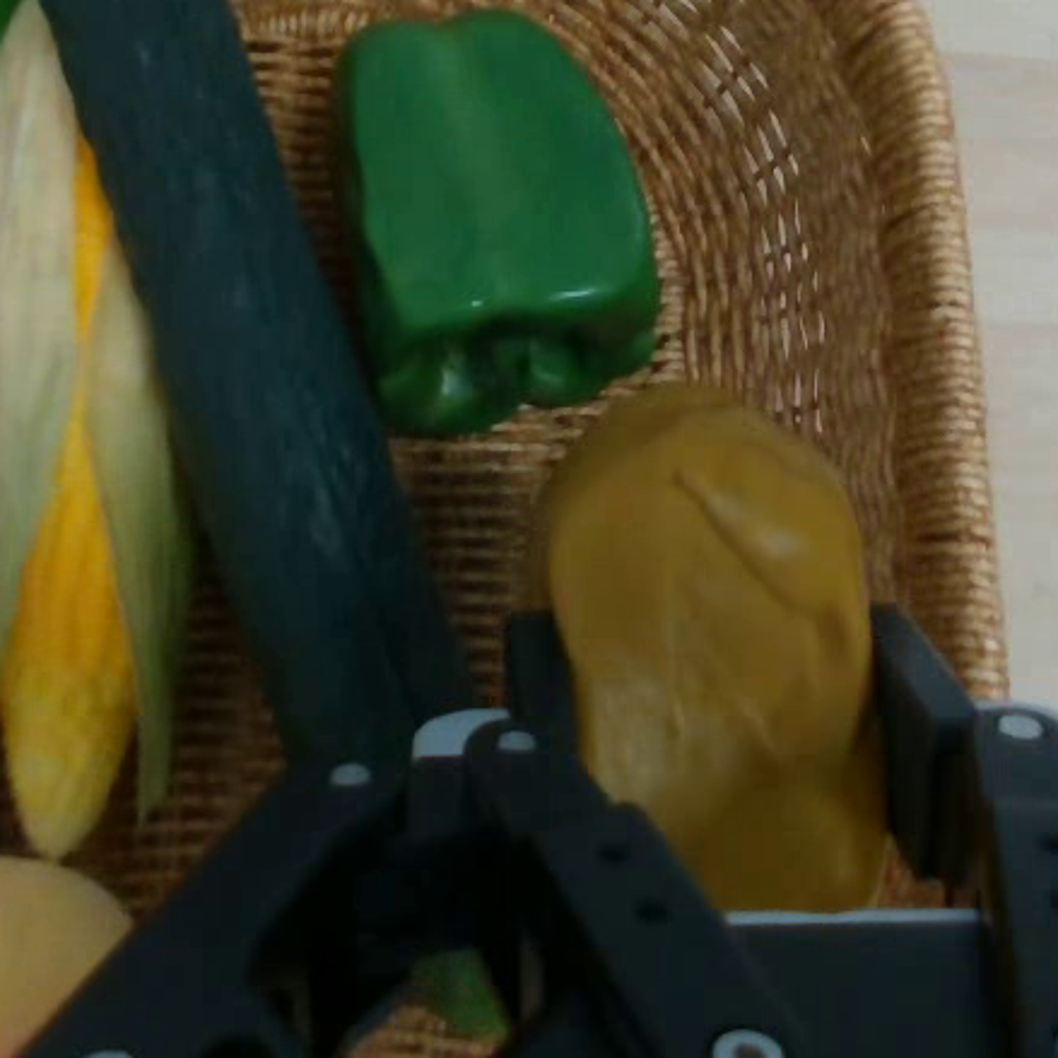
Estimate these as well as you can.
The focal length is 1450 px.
Taking depth into account, the brownish-yellow potato near (729,642) and the green pepper near (485,210) are 5.2in apart.
To grasp the green pepper near (485,210), the gripper must open about 2.3in.
Given the brownish-yellow potato near (729,642) and the long dark cucumber near (247,403), the farther one from the lens is the long dark cucumber.
The camera is separated from the green pepper near (485,210) by 11.2in.
